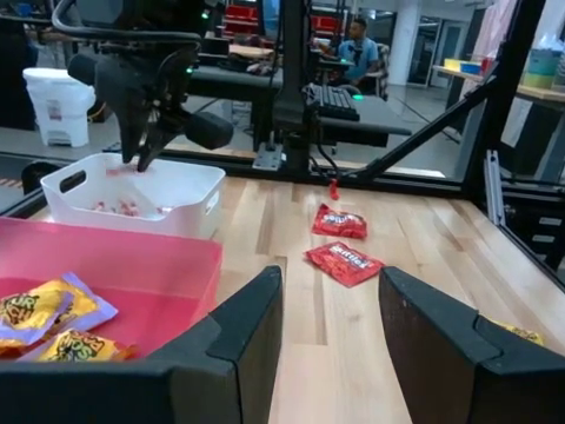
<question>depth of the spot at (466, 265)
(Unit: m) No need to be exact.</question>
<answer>0.52 metres</answer>
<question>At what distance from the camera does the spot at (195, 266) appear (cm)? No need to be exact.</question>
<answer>40 centimetres</answer>
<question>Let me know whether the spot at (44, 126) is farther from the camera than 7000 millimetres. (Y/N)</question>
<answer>N</answer>
